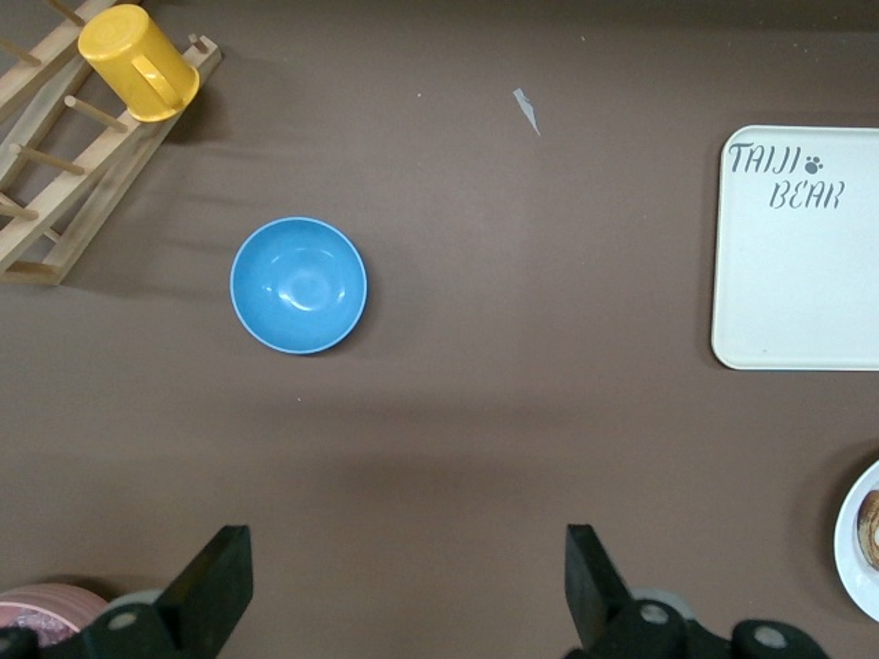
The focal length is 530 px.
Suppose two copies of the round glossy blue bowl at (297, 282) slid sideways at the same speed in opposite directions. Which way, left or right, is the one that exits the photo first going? left
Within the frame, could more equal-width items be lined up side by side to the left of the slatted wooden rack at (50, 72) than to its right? no
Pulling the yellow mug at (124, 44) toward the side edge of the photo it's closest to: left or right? left
